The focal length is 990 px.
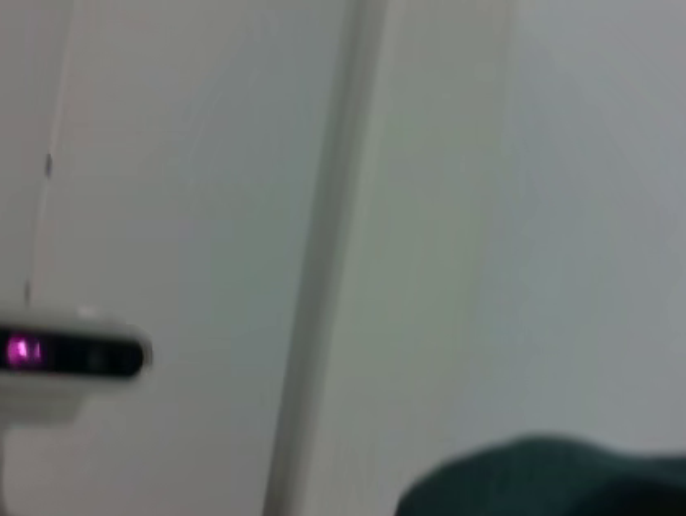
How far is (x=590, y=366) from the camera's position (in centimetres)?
75.8

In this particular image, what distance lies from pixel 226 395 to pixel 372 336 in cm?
20.3

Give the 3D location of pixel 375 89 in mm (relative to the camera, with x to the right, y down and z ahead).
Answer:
(39, -197, 1168)

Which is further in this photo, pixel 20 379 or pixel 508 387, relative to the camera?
pixel 508 387

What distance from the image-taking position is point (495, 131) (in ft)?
3.03

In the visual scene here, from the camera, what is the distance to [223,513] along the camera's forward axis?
1.18m

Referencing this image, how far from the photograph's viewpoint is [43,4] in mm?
1120

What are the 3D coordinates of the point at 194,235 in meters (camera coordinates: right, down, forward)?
(-0.172, -0.026, 1.160)

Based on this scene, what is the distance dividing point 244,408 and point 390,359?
8.85 inches

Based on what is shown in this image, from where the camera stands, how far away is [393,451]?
1016 mm

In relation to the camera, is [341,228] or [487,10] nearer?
[487,10]

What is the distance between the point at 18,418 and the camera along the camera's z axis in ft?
1.15

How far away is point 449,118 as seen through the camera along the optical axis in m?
1.00

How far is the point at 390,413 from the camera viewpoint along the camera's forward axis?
40.64 inches

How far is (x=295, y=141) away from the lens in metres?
1.19

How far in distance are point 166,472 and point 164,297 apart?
20.4cm

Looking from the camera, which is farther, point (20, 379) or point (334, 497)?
point (334, 497)

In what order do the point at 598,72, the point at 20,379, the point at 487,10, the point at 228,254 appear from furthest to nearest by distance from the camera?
the point at 228,254
the point at 487,10
the point at 598,72
the point at 20,379

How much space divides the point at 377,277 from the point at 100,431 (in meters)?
0.36

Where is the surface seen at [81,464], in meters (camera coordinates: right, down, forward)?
(-0.295, 0.234, 1.137)

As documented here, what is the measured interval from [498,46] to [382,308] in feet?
1.01

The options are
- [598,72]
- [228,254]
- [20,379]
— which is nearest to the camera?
[20,379]

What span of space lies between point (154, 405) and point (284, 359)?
15.8 cm
